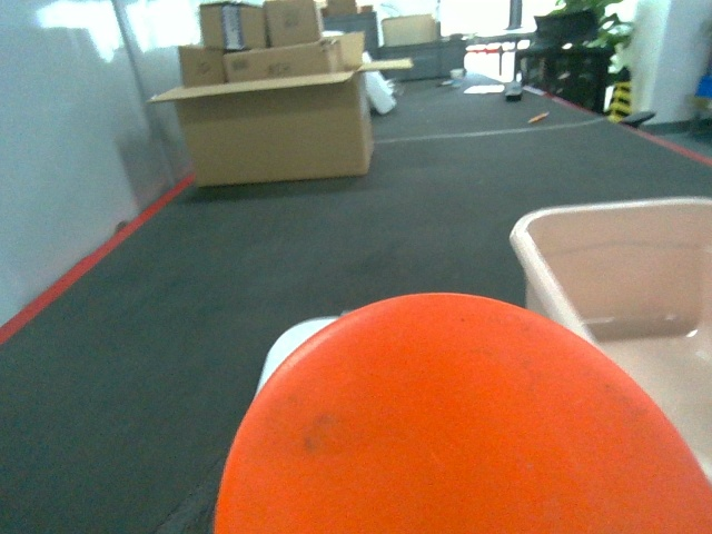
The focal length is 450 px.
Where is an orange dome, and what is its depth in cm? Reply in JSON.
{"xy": [438, 414], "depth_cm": 6.7}
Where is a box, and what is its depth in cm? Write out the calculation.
Pixel: (295, 22)
Edges: (266, 23), (322, 23)
Apparent size = 322 - 266 = 56 px
True size ≈ 13.6 cm
Depth = focal length * true size / apparent size = 450 * 13.6 / 56 = 109.3 cm
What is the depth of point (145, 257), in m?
0.837
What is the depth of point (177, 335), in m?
0.604
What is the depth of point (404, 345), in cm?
7.5
